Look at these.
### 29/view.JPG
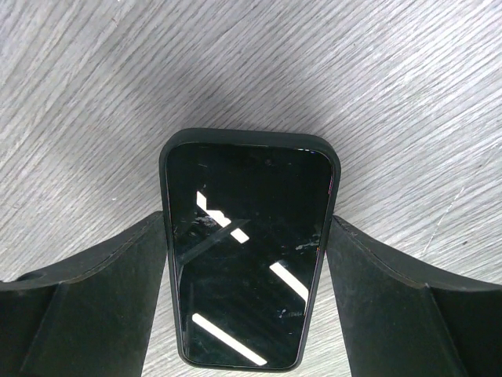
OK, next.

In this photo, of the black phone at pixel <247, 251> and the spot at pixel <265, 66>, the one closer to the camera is the spot at pixel <265, 66>.
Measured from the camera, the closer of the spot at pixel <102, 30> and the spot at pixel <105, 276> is the spot at pixel <105, 276>.
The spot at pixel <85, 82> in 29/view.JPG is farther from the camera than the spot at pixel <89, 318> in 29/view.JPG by 2.1 inches.
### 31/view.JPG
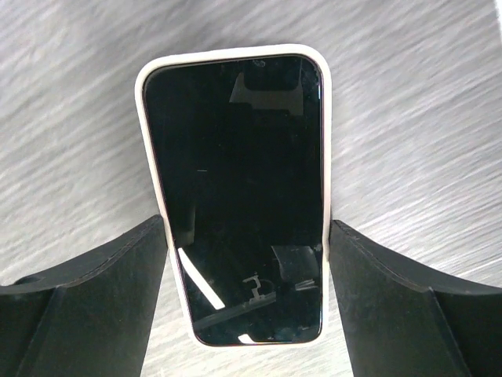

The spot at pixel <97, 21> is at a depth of 4.6 inches.
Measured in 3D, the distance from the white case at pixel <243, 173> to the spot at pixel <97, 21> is 3.2 inches.
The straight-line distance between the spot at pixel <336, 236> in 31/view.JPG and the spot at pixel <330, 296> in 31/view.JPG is 2.4 inches.
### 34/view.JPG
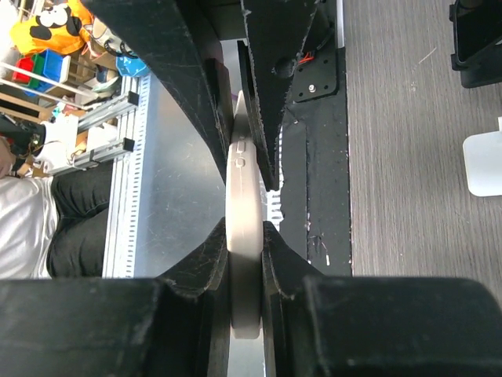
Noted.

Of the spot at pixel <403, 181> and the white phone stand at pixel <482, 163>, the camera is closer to the white phone stand at pixel <482, 163>.
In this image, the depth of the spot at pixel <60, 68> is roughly 93.5 inches.
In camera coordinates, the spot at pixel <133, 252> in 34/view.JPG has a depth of 25.7 inches.
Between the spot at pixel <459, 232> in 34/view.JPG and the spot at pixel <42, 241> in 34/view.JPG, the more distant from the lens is the spot at pixel <42, 241> in 34/view.JPG.
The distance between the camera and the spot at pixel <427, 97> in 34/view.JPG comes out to 14.1 inches.
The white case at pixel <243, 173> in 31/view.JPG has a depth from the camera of 5.2 inches.
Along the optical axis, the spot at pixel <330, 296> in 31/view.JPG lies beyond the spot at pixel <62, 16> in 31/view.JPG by 2.2 inches.
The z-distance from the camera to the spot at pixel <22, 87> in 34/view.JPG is 92.9 inches.
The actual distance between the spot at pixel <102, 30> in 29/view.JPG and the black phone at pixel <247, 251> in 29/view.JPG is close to 4.4 inches.
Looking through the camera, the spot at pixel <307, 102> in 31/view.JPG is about 4.8 inches away.
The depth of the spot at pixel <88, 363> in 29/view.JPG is 3.2 inches.
